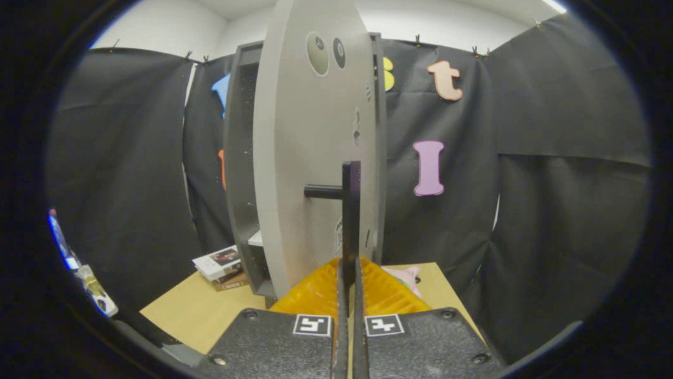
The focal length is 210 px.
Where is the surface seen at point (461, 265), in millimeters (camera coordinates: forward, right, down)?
(1031, 755, 540)

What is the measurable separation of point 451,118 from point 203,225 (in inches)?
60.81

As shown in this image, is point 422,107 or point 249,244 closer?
point 249,244

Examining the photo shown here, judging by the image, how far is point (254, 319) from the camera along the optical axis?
0.210 ft

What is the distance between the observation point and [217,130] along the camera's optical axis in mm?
981

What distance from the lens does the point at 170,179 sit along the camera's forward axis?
3.002 ft

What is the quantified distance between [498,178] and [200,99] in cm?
181.2

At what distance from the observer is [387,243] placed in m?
1.050

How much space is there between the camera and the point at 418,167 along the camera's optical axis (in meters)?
0.956

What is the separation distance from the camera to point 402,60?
858mm

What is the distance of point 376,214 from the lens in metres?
0.488

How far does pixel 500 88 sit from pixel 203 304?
181.0 centimetres

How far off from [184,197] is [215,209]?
238mm

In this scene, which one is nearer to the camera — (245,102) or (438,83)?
(245,102)

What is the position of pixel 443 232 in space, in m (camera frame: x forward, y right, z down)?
(1.005, 0.574, 0.274)

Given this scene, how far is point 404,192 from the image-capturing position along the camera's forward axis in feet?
3.236

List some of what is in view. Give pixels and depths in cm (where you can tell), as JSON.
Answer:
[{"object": "shelf", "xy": [254, 239], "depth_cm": 56.0}, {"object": "black handle", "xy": [350, 200]}, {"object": "grey shoe cabinet", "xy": [240, 157], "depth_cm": 51.3}, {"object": "wooden table", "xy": [193, 313]}]

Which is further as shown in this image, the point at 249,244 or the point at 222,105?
the point at 222,105
